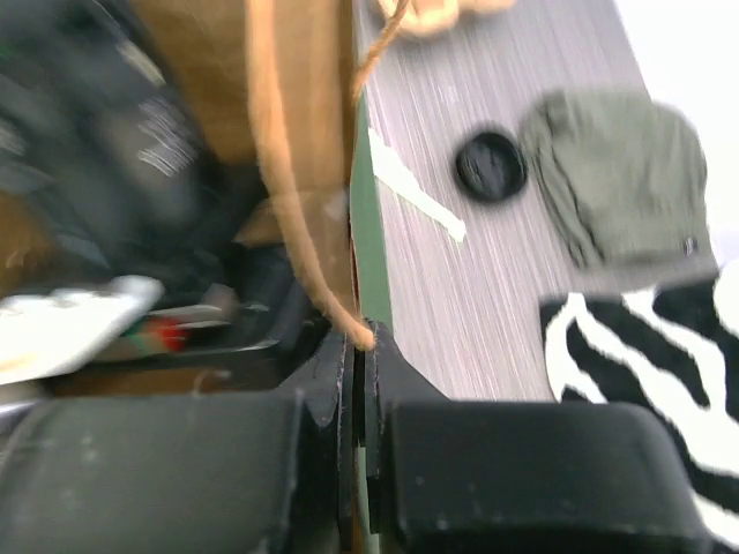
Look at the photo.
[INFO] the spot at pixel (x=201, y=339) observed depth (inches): 4.3
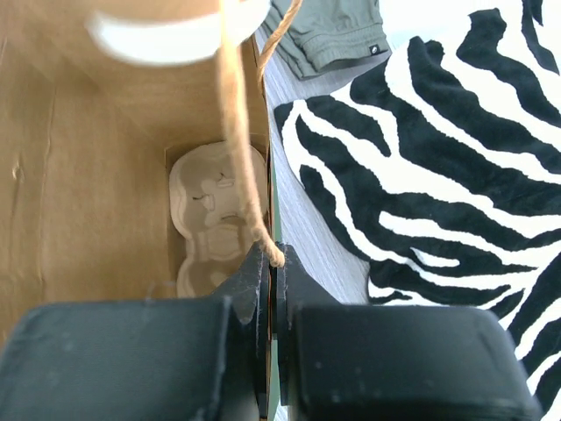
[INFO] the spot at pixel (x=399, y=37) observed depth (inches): 25.5
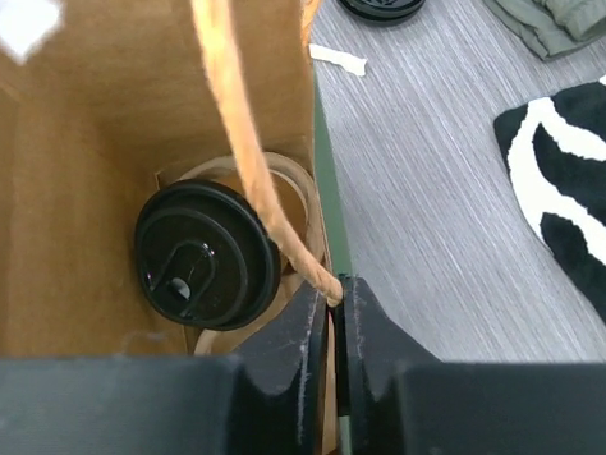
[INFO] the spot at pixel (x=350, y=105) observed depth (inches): 16.8
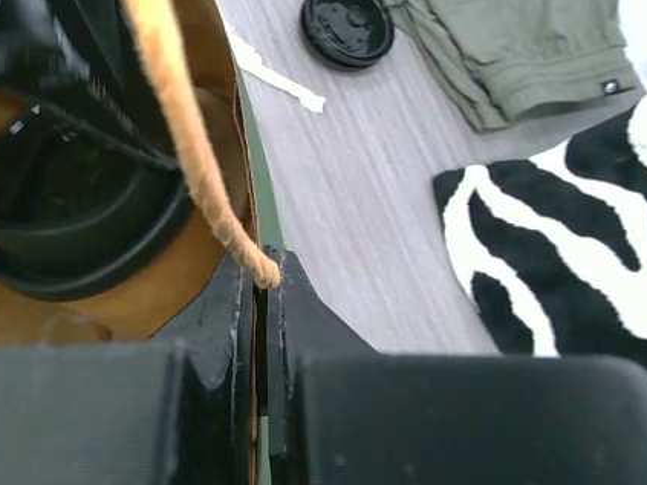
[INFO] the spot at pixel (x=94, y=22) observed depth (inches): 5.6
